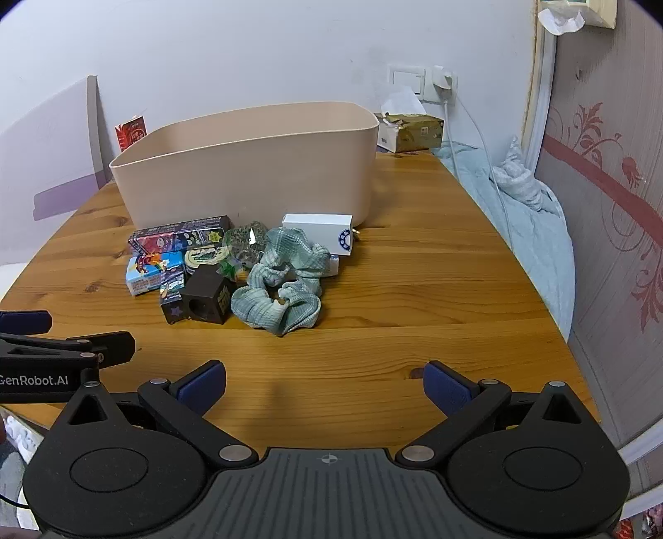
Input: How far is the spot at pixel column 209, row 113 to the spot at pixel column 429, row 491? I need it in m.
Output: 0.835 m
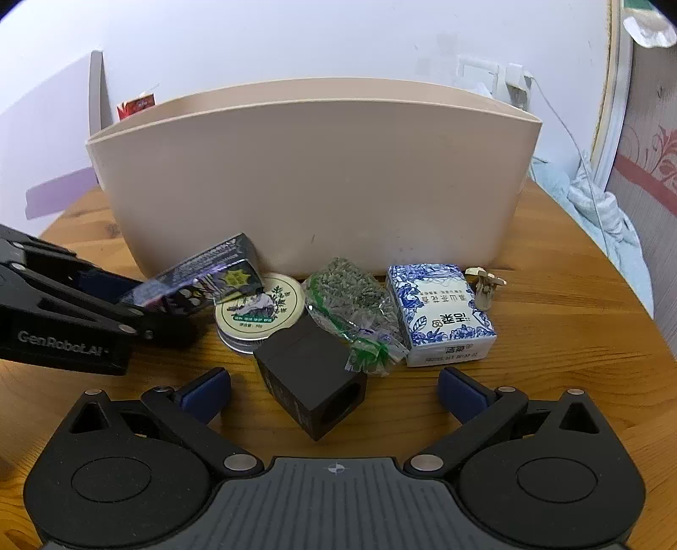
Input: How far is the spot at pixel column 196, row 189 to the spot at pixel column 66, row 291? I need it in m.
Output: 0.083 m
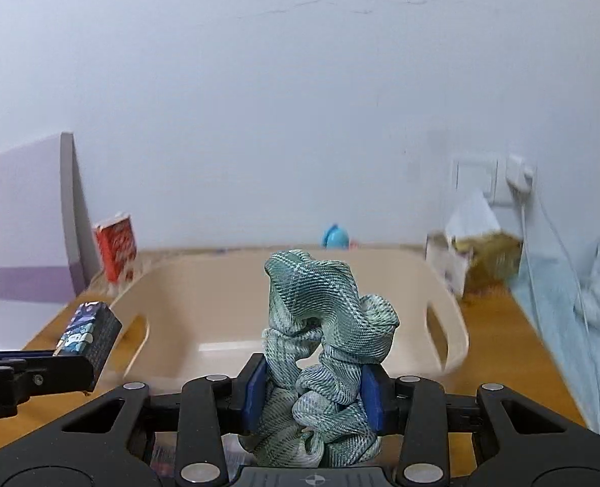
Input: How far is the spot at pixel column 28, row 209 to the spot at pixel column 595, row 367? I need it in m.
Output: 1.147 m
